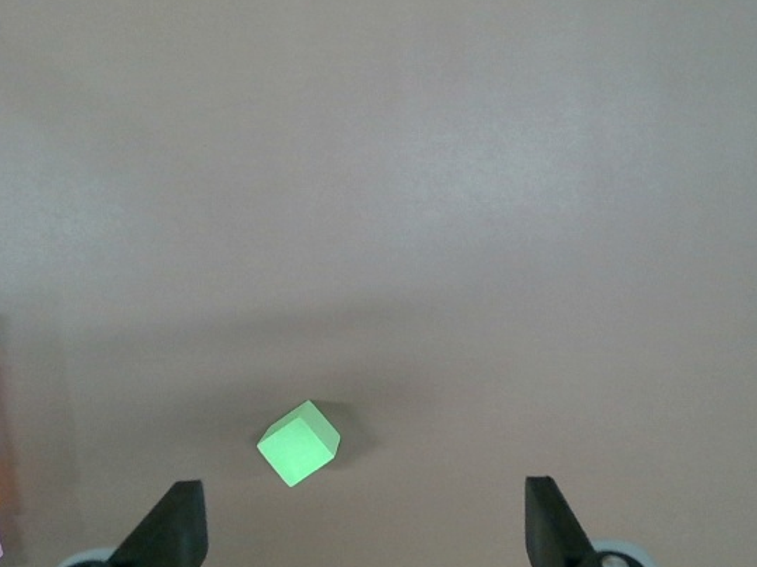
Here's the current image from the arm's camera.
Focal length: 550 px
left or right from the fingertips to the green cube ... Left.
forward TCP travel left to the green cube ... 398 mm.
